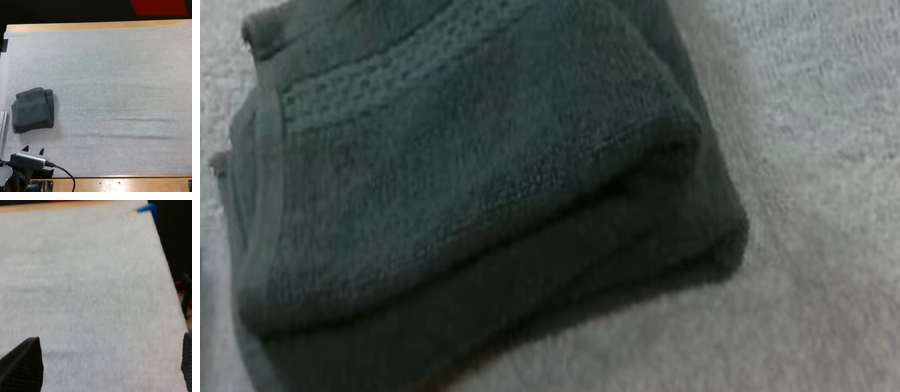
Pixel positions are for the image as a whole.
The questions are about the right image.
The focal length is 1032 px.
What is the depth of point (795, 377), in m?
0.311
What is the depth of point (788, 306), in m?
0.322
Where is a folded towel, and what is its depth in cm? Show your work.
Location: (465, 135)
Opposite edges: (228, 220), (682, 42)
Span in pixels = √((682 − 228)² + (220 − 42)²) = 488 px
True span ≈ 16.1 cm
Depth = focal length × true span / span in pixels = 1032 × 16.1 / 488 = 34.0 cm
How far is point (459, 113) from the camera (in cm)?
32.3
